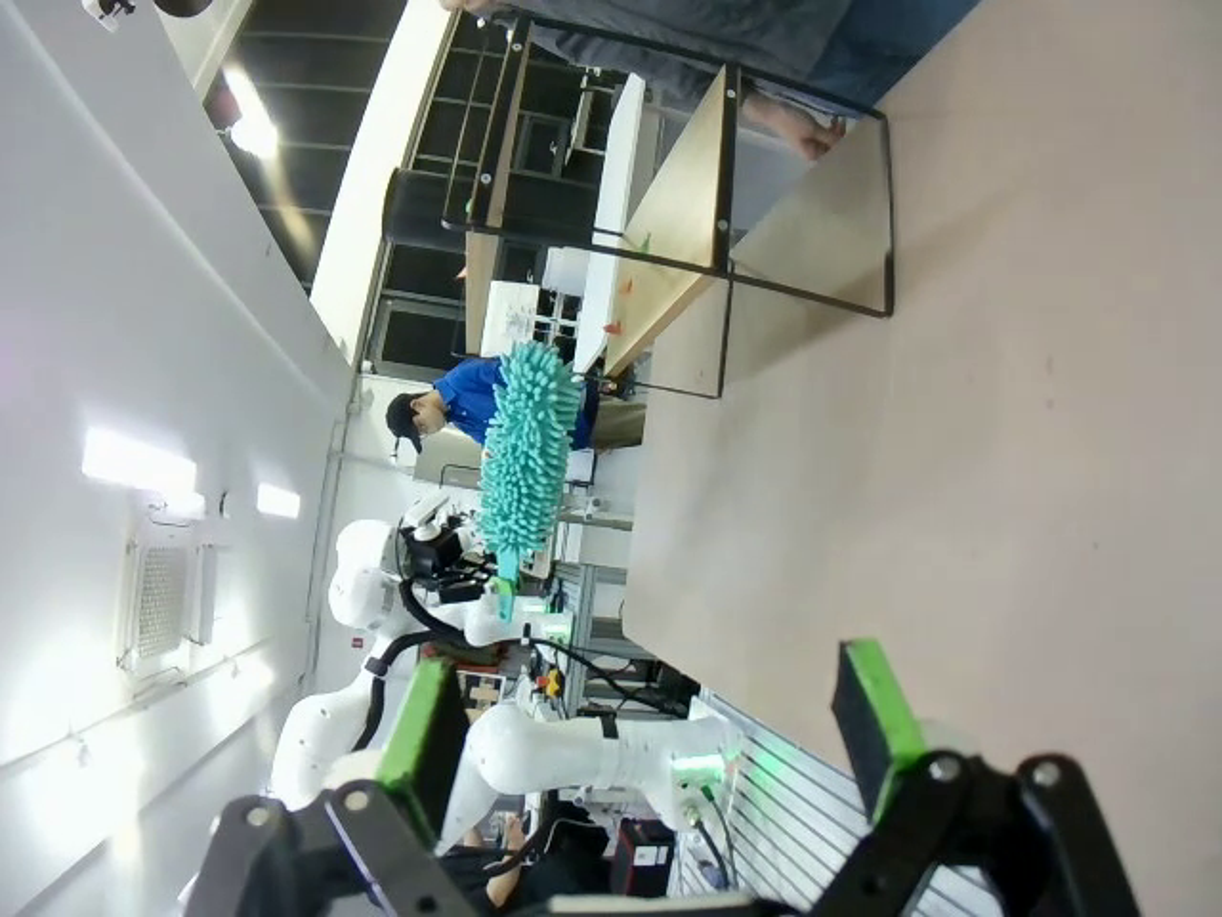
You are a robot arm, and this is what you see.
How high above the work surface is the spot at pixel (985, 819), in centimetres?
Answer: It's 23 centimeters up.
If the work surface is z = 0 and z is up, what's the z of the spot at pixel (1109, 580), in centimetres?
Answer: It's 0 centimeters up.
